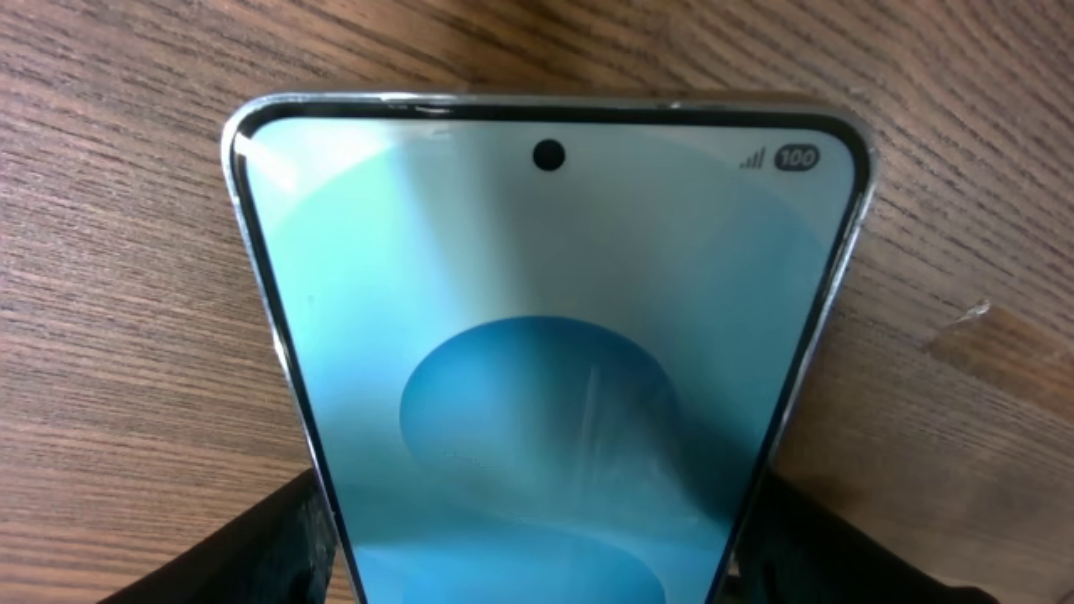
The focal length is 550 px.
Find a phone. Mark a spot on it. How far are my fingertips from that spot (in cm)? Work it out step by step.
Where the fingertips would meet: at (532, 496), depth ~ 9.5 cm
Phone: at (549, 262), depth ~ 6.5 cm
Forward = object depth - fingertip depth = 6.5 - 9.5 = -3.0 cm
Right of the fingertips ~ 0.2 cm
Down from the fingertips ~ -3.9 cm
Distance = sqrt(forward**2 + right**2 + down**2) = sqrt((-3.0)**2 + 0.2**2 + (-3.9)**2) = 4.9 cm
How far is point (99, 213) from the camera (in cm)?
8.3
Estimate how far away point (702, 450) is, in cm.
8.0
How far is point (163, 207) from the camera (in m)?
0.08
